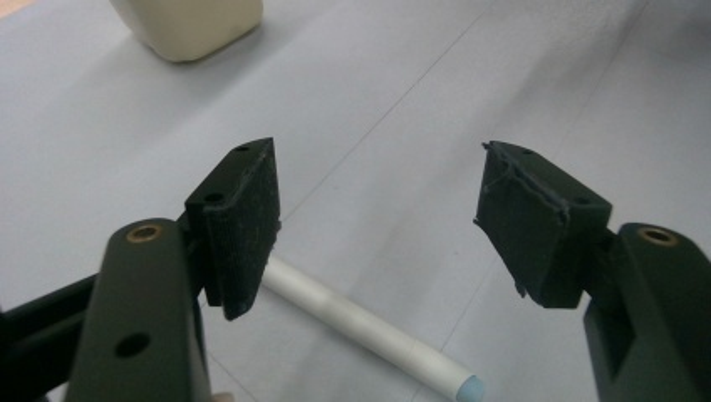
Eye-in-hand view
Taking depth into account, the spot at (560, 92) and the white pen @ (361, 329) are 18.6 centimetres apart.
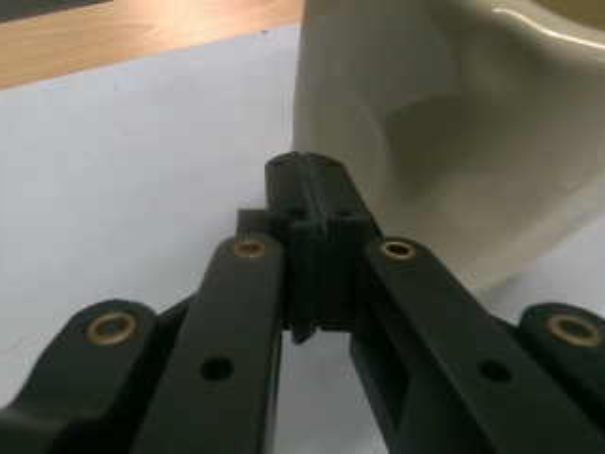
Taking depth into account, the spot at (275, 335) and the spot at (258, 197) are 11.3 centimetres apart.
